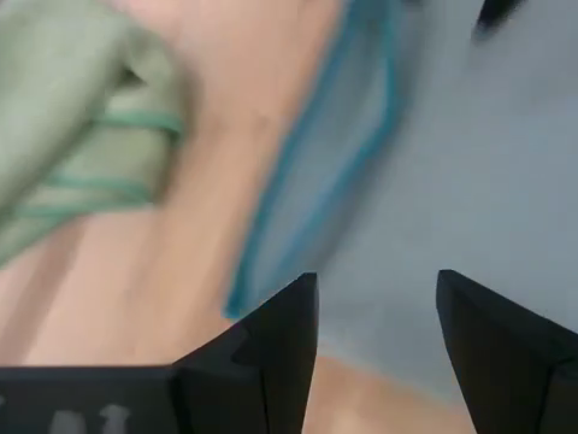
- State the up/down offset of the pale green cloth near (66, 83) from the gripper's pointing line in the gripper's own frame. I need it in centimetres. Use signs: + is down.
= -5.4
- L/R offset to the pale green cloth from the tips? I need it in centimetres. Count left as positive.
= 15.8
